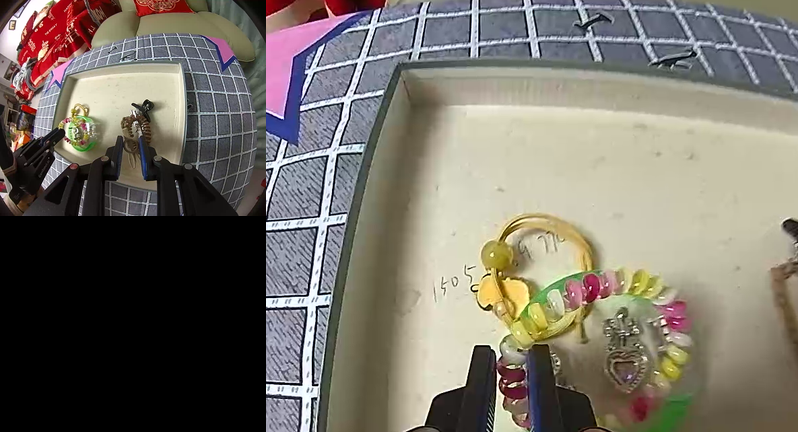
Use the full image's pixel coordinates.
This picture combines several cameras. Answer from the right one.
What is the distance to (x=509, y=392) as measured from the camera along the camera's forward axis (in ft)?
0.387

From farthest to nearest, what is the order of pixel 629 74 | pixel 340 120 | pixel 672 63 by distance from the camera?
pixel 672 63
pixel 340 120
pixel 629 74

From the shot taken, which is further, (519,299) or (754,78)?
(754,78)

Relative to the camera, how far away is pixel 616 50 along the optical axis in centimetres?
26.0

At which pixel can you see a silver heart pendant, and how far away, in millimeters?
(621, 357), 138 millimeters

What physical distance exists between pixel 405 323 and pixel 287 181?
0.373 ft

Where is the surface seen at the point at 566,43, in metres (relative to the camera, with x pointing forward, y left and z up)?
(0.262, -0.024, 0.117)

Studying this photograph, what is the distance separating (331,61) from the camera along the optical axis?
25.7cm

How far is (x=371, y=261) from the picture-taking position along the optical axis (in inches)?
6.60

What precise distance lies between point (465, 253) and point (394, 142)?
6.7cm

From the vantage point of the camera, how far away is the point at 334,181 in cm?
20.5

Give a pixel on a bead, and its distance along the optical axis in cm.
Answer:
(495, 254), 16.9 cm

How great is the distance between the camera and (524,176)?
0.669 feet

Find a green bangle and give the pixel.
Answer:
(664, 431)

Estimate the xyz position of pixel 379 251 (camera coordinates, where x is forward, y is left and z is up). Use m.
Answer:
(0.174, 0.067, -0.015)

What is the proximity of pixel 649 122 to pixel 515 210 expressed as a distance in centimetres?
9.5

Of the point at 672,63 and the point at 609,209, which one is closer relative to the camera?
the point at 609,209

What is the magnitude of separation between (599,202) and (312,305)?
0.477ft

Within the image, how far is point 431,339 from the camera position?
0.537 ft

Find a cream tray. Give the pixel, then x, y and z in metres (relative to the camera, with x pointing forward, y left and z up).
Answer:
[644,169], at (0.209, -0.058, 0.025)

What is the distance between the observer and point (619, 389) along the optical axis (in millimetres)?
134
